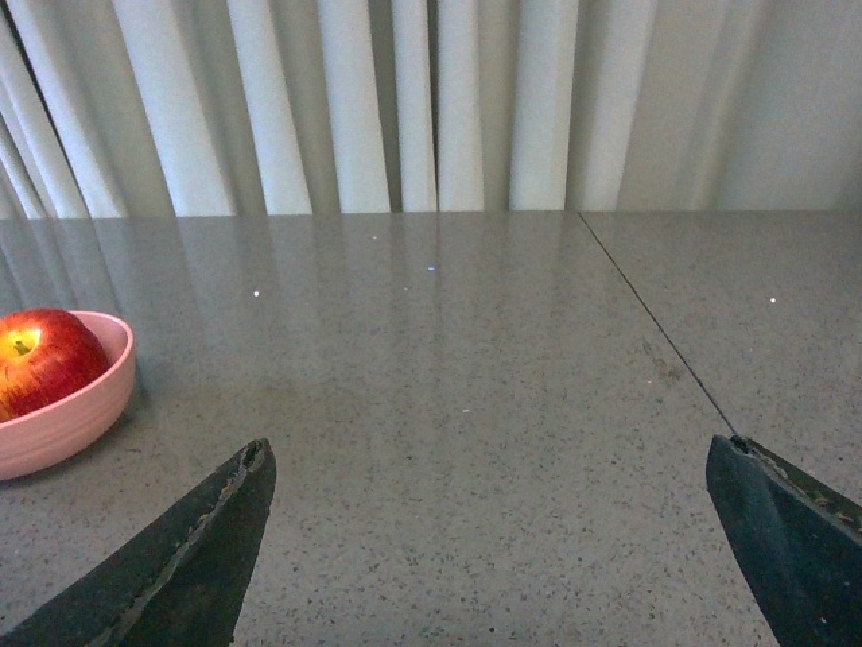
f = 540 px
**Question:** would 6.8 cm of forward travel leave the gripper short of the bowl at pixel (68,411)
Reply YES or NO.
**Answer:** YES

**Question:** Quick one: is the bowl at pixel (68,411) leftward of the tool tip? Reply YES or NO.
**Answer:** YES

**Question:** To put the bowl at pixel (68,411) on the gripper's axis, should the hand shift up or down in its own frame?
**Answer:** down

